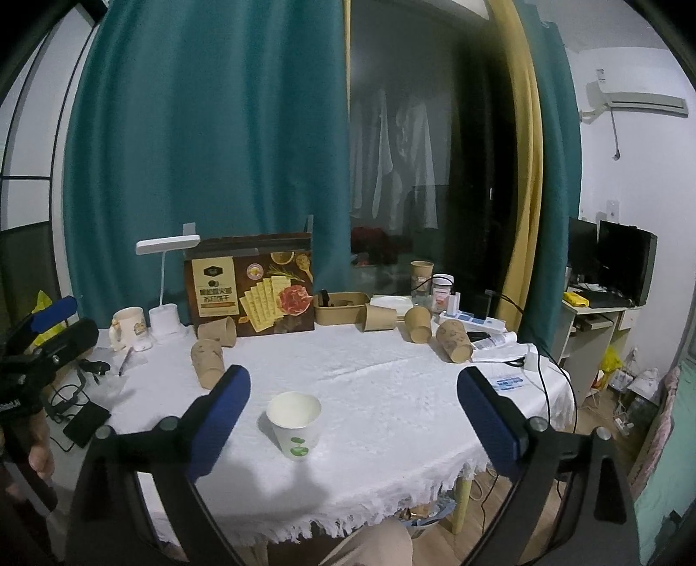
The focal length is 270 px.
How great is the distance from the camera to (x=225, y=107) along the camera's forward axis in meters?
0.551

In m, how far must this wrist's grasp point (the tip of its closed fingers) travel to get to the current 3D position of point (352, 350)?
0.510

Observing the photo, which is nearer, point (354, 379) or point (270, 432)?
point (270, 432)

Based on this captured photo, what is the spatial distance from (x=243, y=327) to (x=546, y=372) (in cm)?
76.2

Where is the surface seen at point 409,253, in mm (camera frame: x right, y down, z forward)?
(307, -205, 1410)

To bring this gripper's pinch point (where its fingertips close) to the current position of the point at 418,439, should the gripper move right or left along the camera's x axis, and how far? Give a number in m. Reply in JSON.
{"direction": "right", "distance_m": 0.102}

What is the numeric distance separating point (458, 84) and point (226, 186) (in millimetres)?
1368

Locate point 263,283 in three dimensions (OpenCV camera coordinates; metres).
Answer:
(-0.223, -0.021, 0.653)

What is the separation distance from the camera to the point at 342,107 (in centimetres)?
59.6

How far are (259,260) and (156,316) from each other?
351 millimetres

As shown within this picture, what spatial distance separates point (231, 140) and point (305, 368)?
24.69 inches

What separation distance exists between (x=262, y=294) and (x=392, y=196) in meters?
0.872

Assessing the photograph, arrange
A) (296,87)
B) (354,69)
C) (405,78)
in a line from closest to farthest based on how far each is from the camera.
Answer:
(296,87), (354,69), (405,78)

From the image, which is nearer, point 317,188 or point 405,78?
point 317,188

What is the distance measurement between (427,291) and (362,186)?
0.590 m

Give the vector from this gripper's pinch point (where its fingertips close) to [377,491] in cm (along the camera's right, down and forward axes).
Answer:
(3.3, 22.7, 15.0)

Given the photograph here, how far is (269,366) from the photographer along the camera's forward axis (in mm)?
550

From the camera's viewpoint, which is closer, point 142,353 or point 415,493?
point 415,493

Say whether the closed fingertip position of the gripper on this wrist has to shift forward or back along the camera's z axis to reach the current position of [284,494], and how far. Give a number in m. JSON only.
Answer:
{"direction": "forward", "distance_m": 0.133}

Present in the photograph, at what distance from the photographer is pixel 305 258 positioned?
0.670m

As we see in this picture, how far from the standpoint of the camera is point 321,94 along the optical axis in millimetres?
579

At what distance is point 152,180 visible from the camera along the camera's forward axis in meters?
0.545

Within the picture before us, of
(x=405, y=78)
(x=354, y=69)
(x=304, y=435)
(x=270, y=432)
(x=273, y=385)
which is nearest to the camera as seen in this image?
(x=304, y=435)

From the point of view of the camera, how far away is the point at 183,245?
51.6 cm

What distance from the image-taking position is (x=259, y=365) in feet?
1.816

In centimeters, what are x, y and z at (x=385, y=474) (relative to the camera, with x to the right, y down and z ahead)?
(4.6, 25.0, 30.1)

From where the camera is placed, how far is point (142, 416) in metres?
0.337
